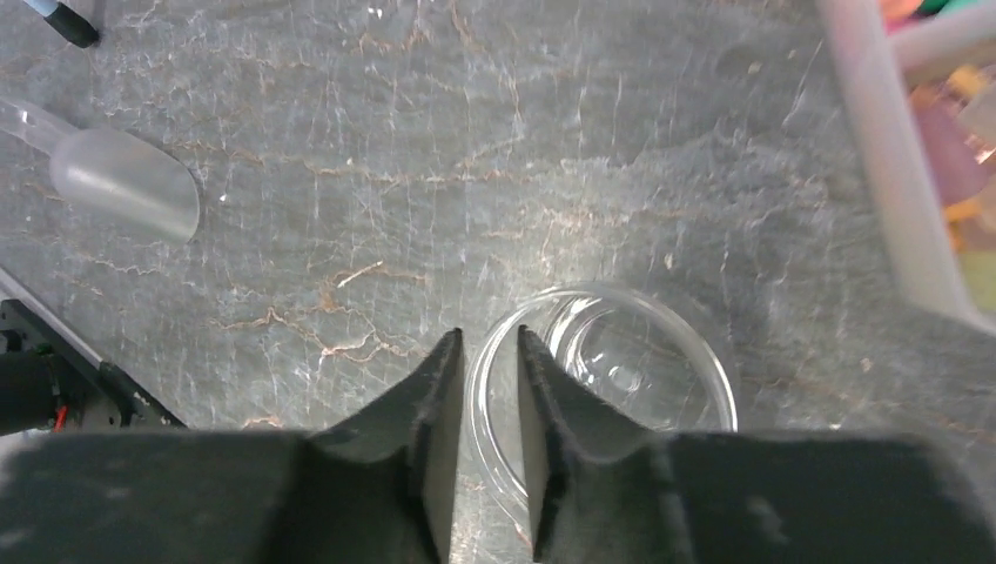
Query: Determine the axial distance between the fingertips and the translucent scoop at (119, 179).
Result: About 0.181 m.
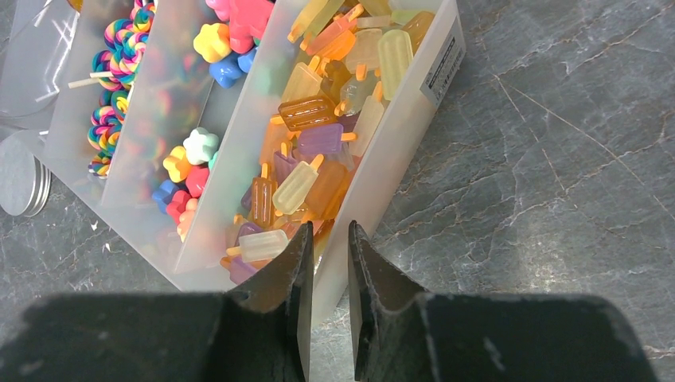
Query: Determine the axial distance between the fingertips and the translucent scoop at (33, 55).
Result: About 0.161 m.
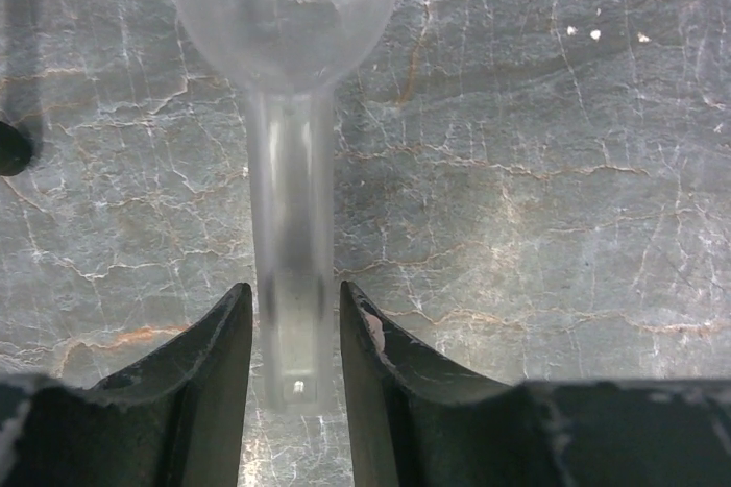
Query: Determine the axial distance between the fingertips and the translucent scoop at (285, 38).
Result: About 0.068 m.
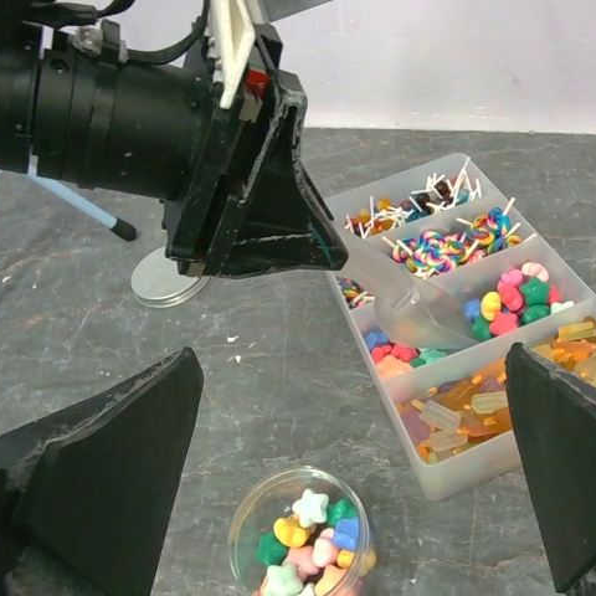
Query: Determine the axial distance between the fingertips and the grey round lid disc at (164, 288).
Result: About 0.268 m.
